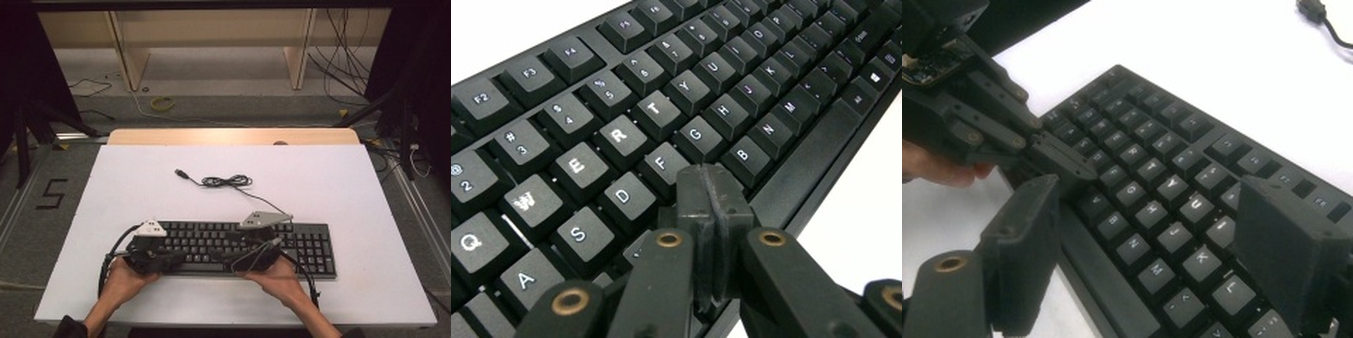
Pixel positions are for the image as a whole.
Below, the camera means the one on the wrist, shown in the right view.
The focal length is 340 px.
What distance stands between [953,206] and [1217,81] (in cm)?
22.6

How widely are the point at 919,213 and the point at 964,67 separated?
0.435 ft

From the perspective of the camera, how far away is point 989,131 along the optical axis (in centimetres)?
17.4

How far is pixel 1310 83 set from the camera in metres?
0.24

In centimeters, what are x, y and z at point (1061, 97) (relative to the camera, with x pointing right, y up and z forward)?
(-6.1, 6.5, 30.9)

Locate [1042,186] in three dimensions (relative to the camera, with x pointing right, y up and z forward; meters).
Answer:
(-0.024, -0.005, 0.093)

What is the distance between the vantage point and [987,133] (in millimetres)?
173

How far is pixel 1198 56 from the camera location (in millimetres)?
297

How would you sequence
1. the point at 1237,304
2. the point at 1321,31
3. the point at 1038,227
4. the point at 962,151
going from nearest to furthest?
the point at 1038,227, the point at 1237,304, the point at 962,151, the point at 1321,31

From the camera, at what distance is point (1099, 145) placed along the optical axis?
0.745 ft

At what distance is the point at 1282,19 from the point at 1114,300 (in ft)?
0.93

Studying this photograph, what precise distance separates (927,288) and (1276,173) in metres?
0.16

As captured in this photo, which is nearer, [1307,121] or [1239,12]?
[1307,121]

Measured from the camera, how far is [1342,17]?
0.919ft

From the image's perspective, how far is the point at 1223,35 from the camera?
0.31m

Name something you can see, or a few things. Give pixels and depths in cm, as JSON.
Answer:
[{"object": "keyboard", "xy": [1160, 192], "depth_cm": 18.3}]

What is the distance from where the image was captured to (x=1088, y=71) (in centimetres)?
32.7

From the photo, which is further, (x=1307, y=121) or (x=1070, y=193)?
(x=1307, y=121)
